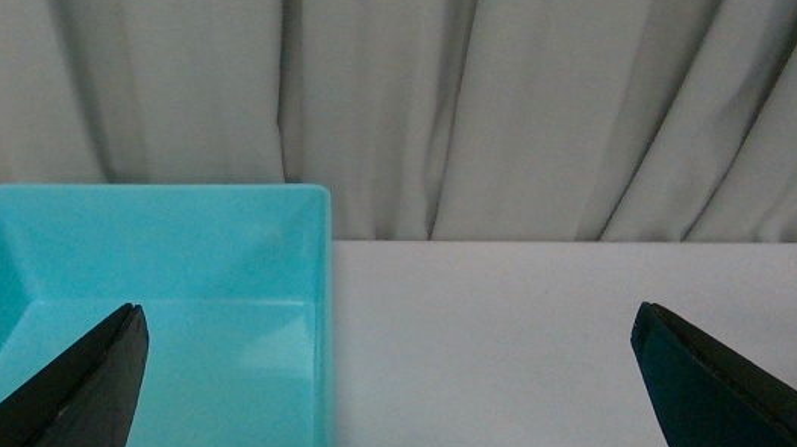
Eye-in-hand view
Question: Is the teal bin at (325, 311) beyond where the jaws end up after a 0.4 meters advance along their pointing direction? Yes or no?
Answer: no

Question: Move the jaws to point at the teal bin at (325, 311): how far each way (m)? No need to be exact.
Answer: 0.01 meters left, then 0.15 meters down

